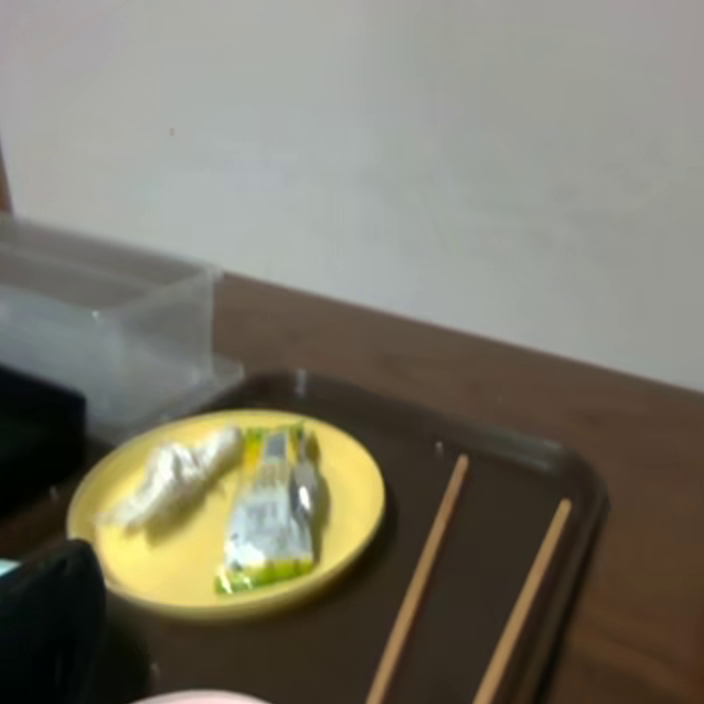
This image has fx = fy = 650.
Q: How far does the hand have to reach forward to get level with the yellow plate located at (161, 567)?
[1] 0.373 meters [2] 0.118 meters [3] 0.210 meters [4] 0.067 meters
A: [3]
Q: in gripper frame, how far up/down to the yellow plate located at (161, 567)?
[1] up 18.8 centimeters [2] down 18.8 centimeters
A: [2]
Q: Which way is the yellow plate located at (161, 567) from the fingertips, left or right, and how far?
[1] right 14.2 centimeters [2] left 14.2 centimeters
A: [2]
